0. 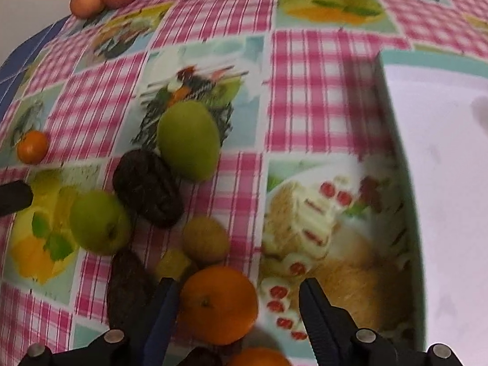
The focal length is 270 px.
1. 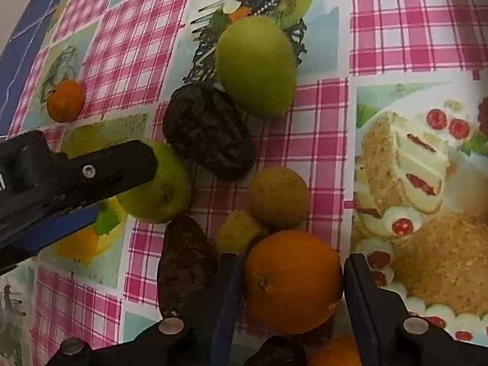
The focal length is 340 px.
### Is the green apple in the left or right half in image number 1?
left

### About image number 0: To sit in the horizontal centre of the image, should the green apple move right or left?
right

